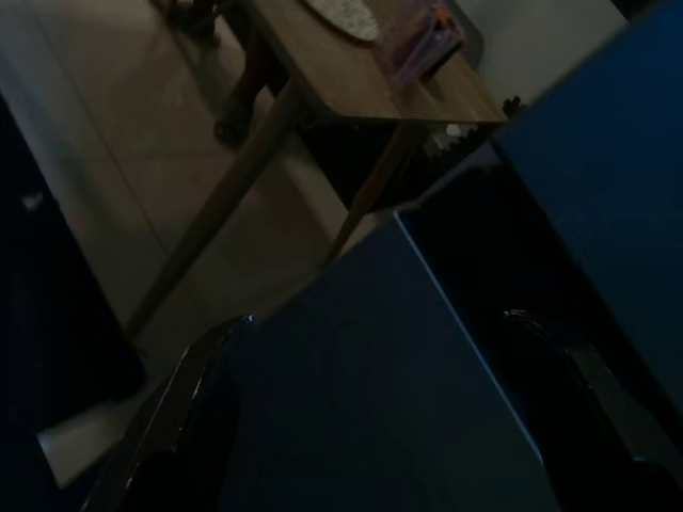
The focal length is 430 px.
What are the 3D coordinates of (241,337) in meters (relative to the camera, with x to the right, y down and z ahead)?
(-0.023, 0.020, 0.098)

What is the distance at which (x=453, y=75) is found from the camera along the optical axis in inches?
31.48

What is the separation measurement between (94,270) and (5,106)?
47.9 centimetres

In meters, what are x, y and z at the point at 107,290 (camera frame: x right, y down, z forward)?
(-0.522, 0.090, 0.949)

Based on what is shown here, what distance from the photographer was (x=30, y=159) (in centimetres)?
98.9

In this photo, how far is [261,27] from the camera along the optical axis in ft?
1.612

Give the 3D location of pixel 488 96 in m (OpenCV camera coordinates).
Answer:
(0.295, -0.312, 0.871)

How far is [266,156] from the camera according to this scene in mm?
643

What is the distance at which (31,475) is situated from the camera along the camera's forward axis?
69.7 centimetres

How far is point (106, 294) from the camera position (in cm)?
94.0

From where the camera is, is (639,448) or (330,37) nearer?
(639,448)

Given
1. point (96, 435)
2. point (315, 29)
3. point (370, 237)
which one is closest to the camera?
point (370, 237)

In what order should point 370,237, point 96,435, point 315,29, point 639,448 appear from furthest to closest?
point 96,435 → point 315,29 → point 370,237 → point 639,448

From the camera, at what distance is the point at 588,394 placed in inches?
2.94

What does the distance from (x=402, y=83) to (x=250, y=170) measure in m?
0.256

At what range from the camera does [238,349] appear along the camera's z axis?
0.096 metres

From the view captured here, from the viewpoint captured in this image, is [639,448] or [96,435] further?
[96,435]

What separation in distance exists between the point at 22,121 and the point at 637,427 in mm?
1326

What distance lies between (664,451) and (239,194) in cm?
65.2

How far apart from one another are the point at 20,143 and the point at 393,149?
0.871m

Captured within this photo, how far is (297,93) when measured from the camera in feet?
1.906

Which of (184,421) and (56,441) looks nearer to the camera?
(184,421)
